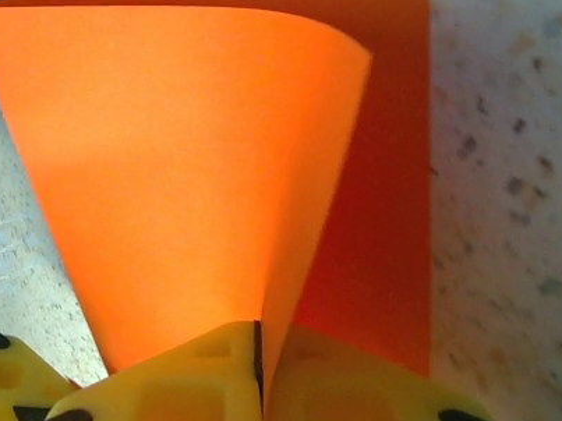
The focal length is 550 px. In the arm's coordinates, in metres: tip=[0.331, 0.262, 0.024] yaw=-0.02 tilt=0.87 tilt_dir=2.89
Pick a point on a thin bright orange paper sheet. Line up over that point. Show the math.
Thin bright orange paper sheet: at (193, 105)
Where the gripper would land: (308, 327)
Offset right in the picture ≈ -0.025 m
Offset up in the picture ≈ 0.039 m
Picture right, in the arm's axes = (cos(yaw), sin(yaw)) = (cos(-0.02), sin(-0.02)) = (1.000, -0.020)
Picture up, in the arm's axes = (-sin(yaw), cos(yaw)) = (0.020, 1.000)
Move = offset right * picture right + offset up * picture up = -0.025 * (1.000, -0.020) + 0.039 * (0.020, 1.000) = (-0.024, 0.040) m
New position = tip + move = (0.331, 0.262) + (-0.024, 0.040) = (0.307, 0.302) m
Length of the move = sqrt((-0.024)^2 + 0.040^2) = 0.047 m
Lined up already (within 0.02 m)? 0.047 >= 0.02, so no
